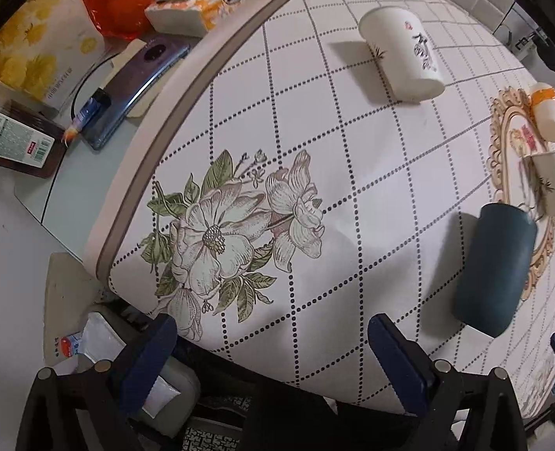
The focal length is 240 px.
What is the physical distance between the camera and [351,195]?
0.602ft

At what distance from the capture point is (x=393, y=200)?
18.3 cm

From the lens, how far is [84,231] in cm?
19.2

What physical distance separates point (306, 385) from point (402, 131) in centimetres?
24.2

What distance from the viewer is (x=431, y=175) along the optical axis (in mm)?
184

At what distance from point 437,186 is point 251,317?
20.1 centimetres

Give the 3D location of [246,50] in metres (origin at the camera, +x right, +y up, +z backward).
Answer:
(-0.031, 0.184, -0.201)

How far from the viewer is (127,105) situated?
0.195 m

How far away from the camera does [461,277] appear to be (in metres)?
0.175

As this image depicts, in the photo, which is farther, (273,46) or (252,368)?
(273,46)

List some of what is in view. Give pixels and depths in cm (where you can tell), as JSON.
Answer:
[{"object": "white checked tablecloth", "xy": [347, 168], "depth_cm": 18.6}, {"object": "dark teal cup", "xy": [494, 269]}, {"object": "phone", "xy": [132, 82], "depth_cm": 19.6}, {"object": "white printed cup", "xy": [402, 59], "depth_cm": 14.7}]

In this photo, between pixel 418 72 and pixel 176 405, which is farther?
pixel 176 405

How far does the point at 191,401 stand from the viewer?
451 millimetres

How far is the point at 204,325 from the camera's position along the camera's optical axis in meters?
0.177

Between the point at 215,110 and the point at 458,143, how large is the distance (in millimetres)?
243

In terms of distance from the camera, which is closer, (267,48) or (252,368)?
(252,368)

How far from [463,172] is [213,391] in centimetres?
80.1

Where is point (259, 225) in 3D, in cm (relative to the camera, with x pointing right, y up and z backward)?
(-1.4, 0.0, -18.5)
